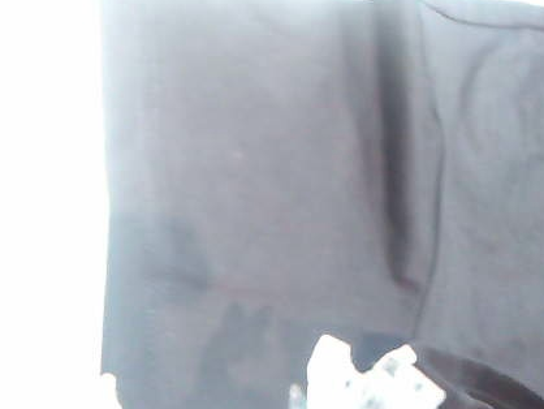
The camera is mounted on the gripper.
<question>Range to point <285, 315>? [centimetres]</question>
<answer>21.4 cm</answer>
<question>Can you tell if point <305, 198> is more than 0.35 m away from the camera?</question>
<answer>no</answer>
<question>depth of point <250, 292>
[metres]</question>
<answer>0.211 m</answer>
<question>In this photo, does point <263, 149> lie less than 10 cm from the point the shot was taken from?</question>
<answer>no</answer>
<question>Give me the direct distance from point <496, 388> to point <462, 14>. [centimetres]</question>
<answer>18.4 cm</answer>
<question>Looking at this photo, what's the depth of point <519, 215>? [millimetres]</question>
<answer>285 mm</answer>
